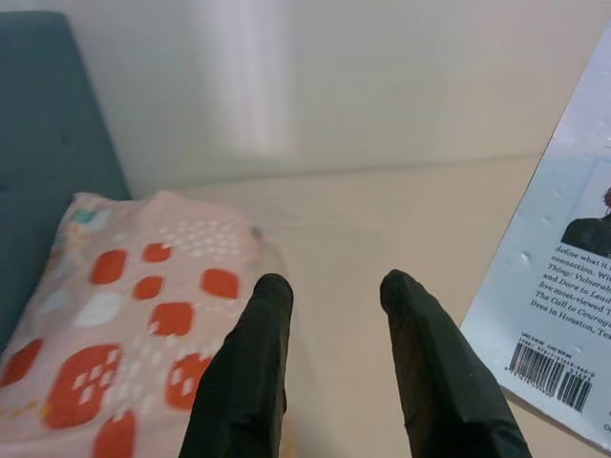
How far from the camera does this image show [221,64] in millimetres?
940

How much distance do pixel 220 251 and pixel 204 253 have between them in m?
0.027

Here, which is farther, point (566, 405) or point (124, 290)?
point (124, 290)

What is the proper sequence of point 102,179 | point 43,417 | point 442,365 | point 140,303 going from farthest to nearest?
point 102,179, point 140,303, point 43,417, point 442,365

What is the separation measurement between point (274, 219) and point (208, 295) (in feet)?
1.325

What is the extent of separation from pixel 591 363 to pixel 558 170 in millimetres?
77

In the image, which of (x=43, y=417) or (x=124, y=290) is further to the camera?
(x=124, y=290)

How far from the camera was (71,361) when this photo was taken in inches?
17.20

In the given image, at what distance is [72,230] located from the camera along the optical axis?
0.660 meters

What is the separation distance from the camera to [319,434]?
0.491m

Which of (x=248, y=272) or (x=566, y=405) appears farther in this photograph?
(x=248, y=272)

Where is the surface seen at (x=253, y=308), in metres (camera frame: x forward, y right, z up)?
(0.086, -0.012, -0.018)

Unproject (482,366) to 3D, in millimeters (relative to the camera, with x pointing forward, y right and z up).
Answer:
(70, 32, -25)

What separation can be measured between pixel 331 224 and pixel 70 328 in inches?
22.39

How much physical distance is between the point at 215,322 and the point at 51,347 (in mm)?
188

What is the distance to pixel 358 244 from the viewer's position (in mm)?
843

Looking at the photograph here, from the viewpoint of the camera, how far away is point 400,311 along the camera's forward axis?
9.0cm

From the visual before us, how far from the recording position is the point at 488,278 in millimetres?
162

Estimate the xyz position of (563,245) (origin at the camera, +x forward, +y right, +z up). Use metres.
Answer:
(0.152, 0.101, -0.006)

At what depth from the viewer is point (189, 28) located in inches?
35.05

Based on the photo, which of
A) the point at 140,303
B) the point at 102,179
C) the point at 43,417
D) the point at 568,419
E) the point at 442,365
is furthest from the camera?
the point at 102,179

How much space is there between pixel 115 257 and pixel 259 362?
22.87 inches

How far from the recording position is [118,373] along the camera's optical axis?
1.397ft
